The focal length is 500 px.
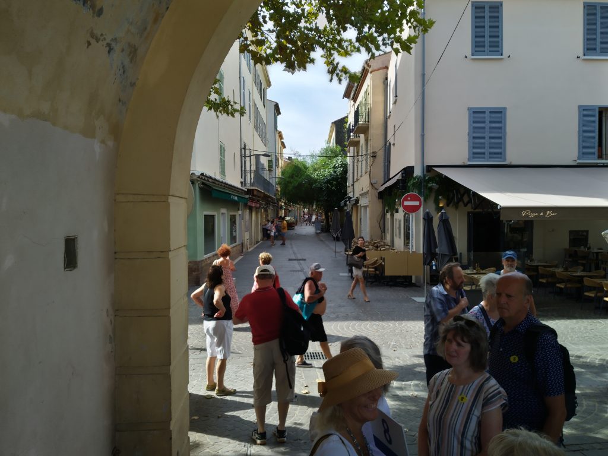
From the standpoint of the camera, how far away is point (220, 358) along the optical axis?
6008mm

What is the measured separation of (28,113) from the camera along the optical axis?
7.36 ft

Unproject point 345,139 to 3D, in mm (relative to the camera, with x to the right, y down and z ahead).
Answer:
(4002, -8430, 47469)

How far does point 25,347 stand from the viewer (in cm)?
226

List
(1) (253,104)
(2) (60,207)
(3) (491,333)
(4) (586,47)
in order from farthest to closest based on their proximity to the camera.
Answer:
(1) (253,104) > (4) (586,47) > (3) (491,333) > (2) (60,207)

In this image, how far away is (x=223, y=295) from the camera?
19.7ft

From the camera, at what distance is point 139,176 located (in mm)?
3572

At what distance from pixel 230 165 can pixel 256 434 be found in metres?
18.6

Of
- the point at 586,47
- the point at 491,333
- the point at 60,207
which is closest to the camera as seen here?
the point at 60,207

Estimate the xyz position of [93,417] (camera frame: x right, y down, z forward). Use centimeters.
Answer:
(-132, 118, 310)

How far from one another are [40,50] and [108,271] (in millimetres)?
1630

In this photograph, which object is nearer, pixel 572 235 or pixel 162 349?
pixel 162 349

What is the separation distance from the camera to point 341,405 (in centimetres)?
222

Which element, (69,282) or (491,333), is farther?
(491,333)

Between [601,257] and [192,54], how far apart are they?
45.1 ft

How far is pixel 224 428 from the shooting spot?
198 inches

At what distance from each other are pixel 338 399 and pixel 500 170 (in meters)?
14.6

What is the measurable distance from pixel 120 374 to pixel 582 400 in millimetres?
5033

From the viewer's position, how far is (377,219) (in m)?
25.6

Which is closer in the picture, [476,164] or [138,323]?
[138,323]

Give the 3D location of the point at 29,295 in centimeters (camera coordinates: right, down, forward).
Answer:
(-128, 31, 231)

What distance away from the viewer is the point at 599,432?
4820mm

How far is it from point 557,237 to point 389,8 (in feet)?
40.5
